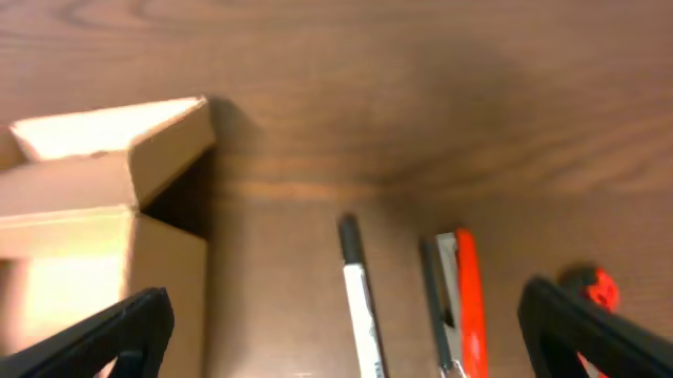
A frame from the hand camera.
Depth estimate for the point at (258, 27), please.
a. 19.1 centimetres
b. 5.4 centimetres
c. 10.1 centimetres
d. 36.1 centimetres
d. 36.1 centimetres

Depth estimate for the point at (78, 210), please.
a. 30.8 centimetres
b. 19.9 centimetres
b. 19.9 centimetres

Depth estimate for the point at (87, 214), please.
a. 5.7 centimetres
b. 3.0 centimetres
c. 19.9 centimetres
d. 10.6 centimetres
c. 19.9 centimetres

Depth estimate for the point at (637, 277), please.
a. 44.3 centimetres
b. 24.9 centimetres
b. 24.9 centimetres

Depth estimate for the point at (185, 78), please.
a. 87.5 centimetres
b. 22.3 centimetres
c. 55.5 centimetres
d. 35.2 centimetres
d. 35.2 centimetres

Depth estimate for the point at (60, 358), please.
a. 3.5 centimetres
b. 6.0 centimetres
b. 6.0 centimetres

